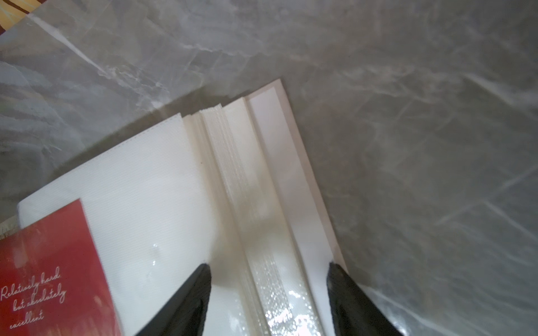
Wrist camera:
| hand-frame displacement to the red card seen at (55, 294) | Left 14.4 cm; down 4.1 cm; forward 1.4 cm. |
